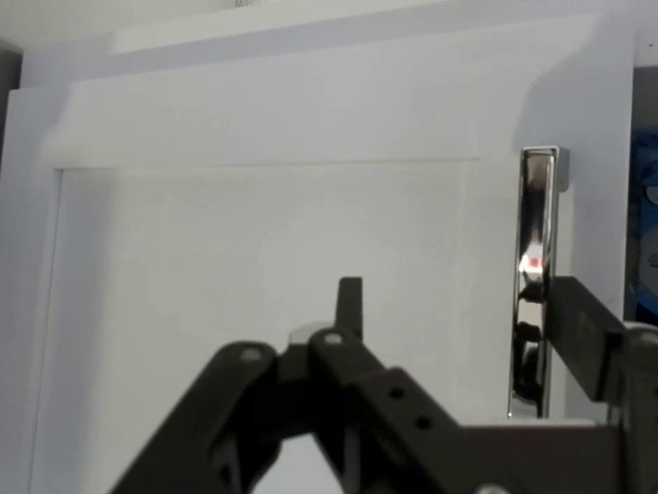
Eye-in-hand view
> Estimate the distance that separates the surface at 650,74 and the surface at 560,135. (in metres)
0.056 m
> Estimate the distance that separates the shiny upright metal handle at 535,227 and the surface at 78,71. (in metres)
0.325 m
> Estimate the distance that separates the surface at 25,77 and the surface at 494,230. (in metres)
0.355 m
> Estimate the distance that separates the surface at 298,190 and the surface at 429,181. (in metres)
0.069 m
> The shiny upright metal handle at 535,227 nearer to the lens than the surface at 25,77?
yes
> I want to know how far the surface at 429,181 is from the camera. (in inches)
9.0 in
